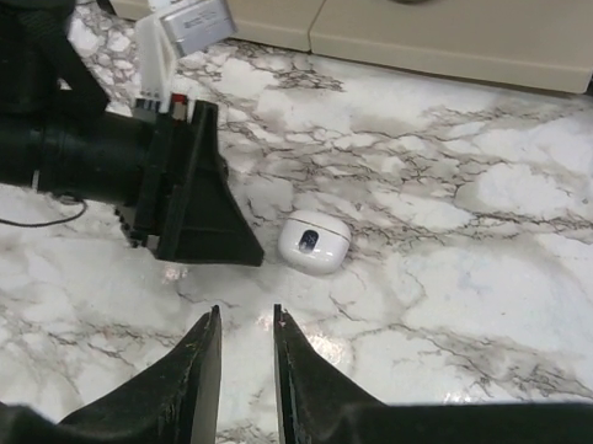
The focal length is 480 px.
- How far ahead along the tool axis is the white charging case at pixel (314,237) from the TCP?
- That'd be 16.7 cm.
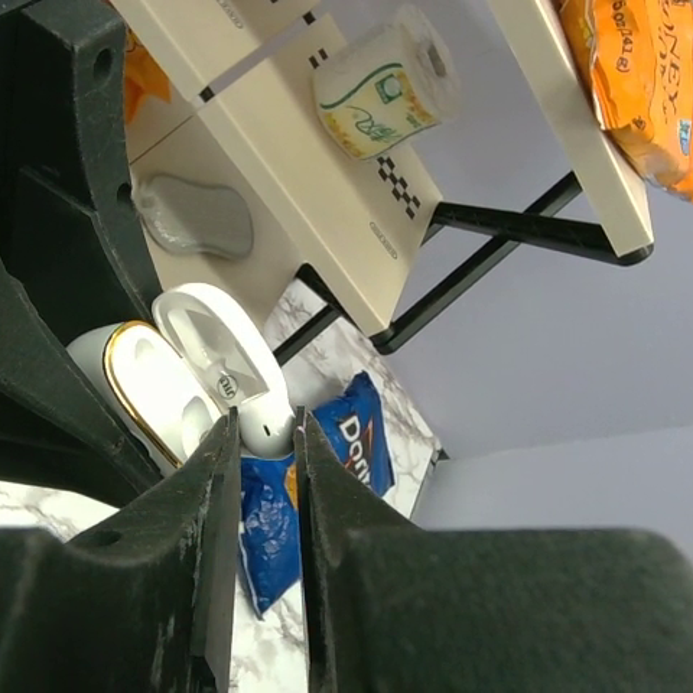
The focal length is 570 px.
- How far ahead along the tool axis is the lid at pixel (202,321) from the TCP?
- That'd be 2.0 cm.
